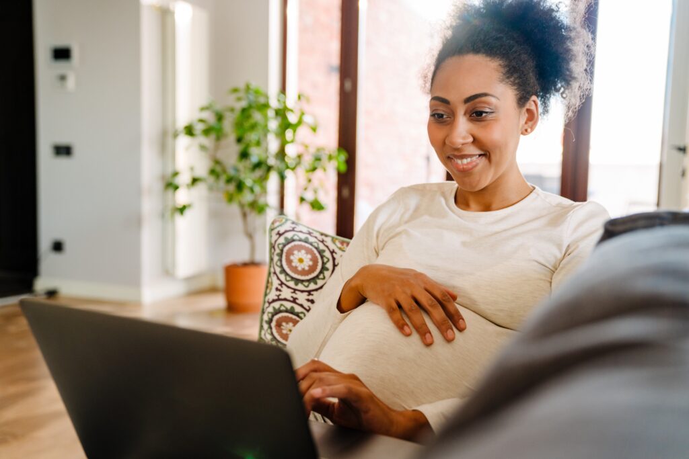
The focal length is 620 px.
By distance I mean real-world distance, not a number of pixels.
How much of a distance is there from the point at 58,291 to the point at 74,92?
1417 millimetres

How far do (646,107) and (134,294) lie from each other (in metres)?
3.43

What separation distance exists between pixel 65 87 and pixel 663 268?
15.2 ft

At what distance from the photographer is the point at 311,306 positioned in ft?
4.38

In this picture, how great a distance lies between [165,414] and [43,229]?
4404 mm

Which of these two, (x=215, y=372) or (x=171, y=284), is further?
(x=171, y=284)

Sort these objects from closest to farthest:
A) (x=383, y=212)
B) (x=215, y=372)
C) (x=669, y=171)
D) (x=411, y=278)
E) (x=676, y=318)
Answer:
(x=676, y=318), (x=215, y=372), (x=411, y=278), (x=383, y=212), (x=669, y=171)

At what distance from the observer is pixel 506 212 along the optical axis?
109 cm

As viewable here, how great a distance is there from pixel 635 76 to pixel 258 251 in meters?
2.77

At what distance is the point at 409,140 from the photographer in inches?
172

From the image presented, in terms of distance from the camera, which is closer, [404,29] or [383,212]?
[383,212]

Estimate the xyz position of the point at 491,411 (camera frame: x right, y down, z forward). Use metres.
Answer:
(0.06, 0.08, 0.26)

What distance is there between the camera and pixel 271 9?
14.6ft

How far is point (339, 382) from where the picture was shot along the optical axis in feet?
2.50

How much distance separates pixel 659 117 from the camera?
352cm

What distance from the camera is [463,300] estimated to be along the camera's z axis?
1.01 metres

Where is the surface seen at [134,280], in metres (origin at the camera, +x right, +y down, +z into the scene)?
(-1.43, 0.35, 4.21)

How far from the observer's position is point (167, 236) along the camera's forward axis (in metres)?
4.38

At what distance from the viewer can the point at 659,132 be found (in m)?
3.53

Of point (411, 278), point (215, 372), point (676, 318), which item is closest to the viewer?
point (676, 318)

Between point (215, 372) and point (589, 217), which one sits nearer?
point (215, 372)

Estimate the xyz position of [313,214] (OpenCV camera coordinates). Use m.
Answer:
(-0.24, -0.11, 4.68)

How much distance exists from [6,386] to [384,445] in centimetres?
248
